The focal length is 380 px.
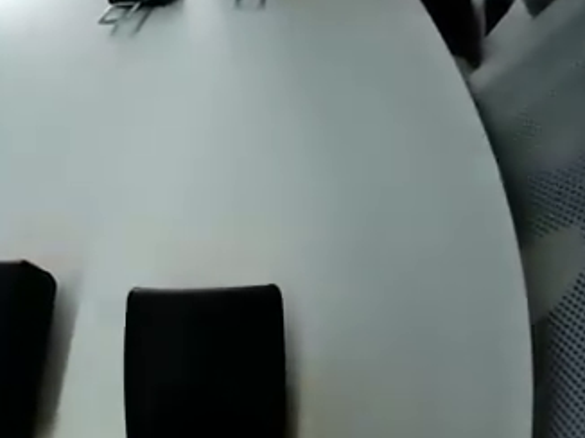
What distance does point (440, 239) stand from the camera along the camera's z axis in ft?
0.578

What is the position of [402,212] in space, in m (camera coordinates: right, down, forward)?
(0.054, -0.004, 0.180)

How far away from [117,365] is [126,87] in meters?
0.156

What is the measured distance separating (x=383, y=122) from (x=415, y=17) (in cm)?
14.4

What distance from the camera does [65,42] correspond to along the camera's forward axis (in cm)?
22.0

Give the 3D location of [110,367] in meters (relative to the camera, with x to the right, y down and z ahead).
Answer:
(-0.070, 0.058, 0.129)

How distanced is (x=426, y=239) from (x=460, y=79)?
139 mm

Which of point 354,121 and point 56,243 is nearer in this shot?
point 56,243

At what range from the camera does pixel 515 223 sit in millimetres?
203

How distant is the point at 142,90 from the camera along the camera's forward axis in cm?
19.8

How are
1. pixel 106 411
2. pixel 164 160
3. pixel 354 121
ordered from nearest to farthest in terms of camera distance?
1. pixel 106 411
2. pixel 164 160
3. pixel 354 121

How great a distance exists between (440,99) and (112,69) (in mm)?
206

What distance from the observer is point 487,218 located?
187 mm

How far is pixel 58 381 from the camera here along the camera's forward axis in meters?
0.122

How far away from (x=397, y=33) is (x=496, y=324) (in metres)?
0.207

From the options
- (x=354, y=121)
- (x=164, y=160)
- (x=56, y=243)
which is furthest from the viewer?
(x=354, y=121)

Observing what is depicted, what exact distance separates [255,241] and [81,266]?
77 mm

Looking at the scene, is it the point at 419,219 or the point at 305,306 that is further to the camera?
the point at 419,219

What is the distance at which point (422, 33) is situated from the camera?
263 mm

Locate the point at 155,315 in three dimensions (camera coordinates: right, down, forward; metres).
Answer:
(-0.039, 0.028, 0.102)

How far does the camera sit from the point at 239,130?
190 mm

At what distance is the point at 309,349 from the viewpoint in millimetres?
144
